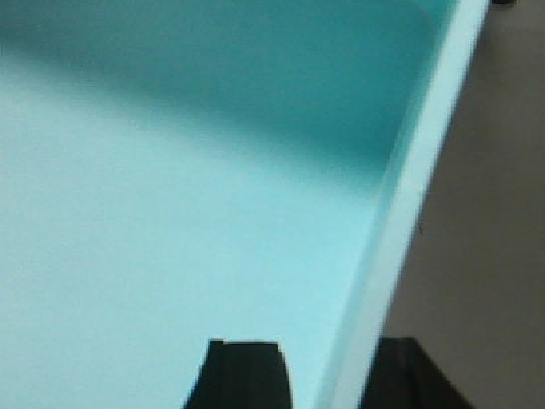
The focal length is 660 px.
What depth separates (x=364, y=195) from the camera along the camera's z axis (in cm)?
20.1

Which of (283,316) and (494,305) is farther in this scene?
(494,305)

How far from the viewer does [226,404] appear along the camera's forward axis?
9.2cm

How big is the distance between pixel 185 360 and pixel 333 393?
0.117 metres

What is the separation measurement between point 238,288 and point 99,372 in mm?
49

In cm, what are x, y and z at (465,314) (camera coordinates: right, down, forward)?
(35.7, 20.5, 120.9)

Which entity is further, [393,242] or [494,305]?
[494,305]

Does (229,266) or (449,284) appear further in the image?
(449,284)

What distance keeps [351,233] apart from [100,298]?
0.256ft

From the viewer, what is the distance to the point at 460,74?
0.131 metres

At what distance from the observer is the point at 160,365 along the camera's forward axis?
20.4 centimetres

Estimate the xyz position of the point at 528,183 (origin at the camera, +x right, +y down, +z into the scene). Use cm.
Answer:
(51.3, -4.2, 130.6)

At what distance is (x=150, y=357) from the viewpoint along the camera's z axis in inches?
8.00

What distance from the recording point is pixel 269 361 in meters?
0.102

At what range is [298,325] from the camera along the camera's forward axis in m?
0.204

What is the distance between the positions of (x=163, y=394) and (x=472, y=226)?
1.157m

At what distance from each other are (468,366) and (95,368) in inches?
42.55

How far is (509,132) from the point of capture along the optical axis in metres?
1.358

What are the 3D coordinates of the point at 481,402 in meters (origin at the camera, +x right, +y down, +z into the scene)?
(0.362, 0.345, 1.133)

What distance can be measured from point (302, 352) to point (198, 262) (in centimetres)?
4.3

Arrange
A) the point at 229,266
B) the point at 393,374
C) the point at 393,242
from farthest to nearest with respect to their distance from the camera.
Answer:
the point at 229,266
the point at 393,242
the point at 393,374

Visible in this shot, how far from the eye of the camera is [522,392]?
1.142 meters

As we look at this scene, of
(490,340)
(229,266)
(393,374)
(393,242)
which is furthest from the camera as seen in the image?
(490,340)
